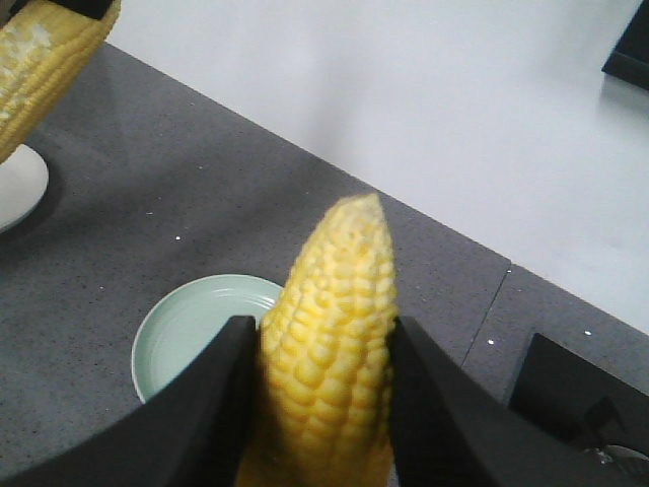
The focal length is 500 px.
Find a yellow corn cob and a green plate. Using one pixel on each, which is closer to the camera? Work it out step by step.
Yellow corn cob: pixel (320, 435), depth: about 10.5 cm
Green plate: pixel (190, 315), depth: about 56.1 cm
Compare the depths: 10.5 < 56.1
Closer to the camera: yellow corn cob
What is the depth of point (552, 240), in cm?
68.4
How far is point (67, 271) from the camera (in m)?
0.585
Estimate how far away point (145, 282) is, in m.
0.593
